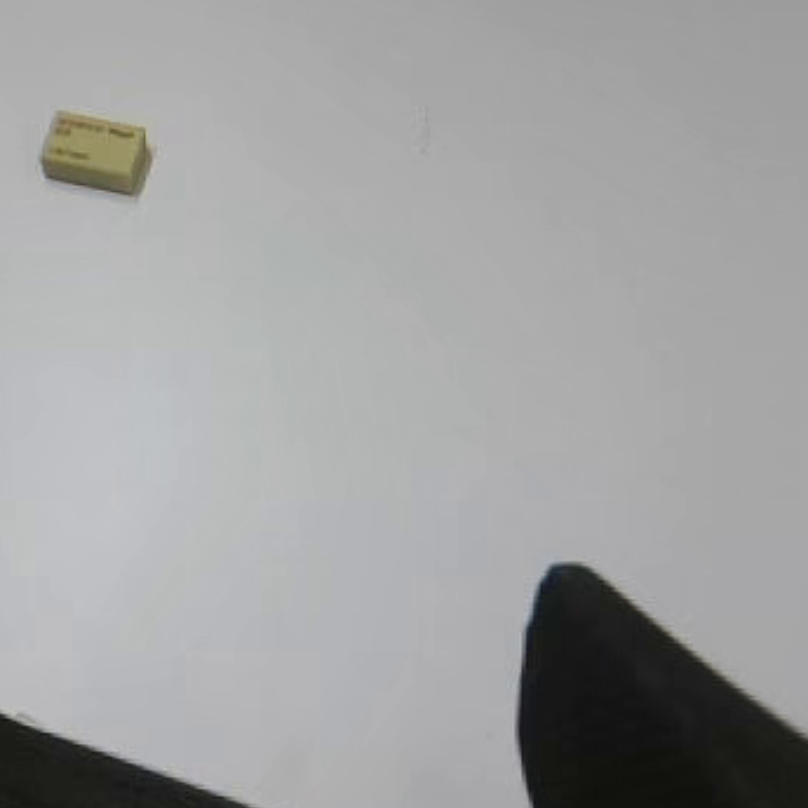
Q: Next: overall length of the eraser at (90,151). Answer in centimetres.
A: 3 cm
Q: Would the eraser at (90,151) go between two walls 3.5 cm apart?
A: yes
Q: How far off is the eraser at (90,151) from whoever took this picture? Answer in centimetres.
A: 38 cm
